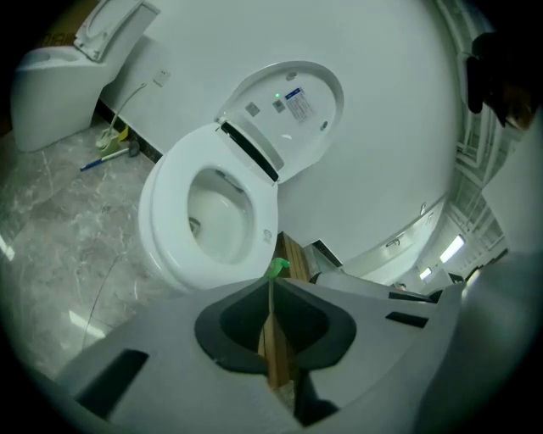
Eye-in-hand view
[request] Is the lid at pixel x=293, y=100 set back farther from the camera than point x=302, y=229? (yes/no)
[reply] No.
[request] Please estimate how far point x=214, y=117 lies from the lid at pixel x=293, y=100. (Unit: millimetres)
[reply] 329 mm.
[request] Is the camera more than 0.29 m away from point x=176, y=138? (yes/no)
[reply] Yes.
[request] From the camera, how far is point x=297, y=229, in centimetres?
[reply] 104.1 cm.
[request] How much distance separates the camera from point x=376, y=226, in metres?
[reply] 1.082 m.
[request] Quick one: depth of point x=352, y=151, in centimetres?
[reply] 63.7 cm.
